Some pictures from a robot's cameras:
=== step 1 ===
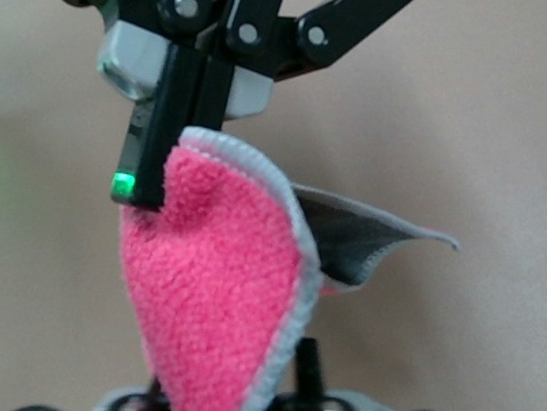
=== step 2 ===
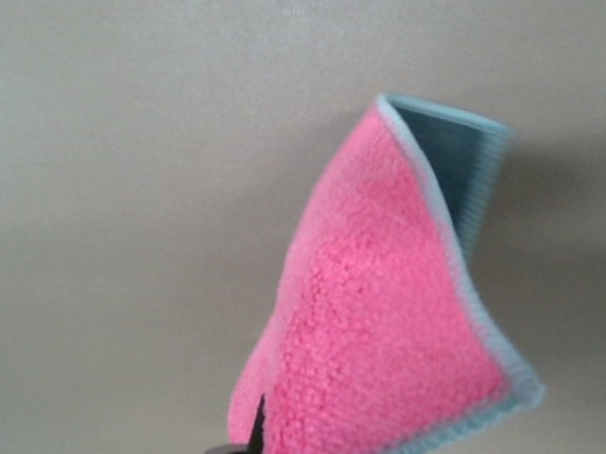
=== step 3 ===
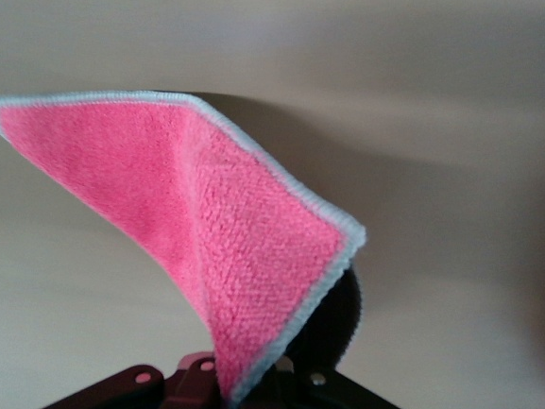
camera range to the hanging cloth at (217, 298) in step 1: 4.8 in
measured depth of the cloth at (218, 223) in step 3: 5.6 in
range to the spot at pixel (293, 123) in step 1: 20.7 in
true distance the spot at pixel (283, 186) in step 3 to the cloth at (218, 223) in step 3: 1.2 in
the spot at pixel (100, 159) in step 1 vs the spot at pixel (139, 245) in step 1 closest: the spot at pixel (139, 245) in step 1
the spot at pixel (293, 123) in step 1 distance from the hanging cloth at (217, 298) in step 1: 16.4 in
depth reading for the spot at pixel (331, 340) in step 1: 16.6 in
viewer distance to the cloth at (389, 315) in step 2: 5.1 in
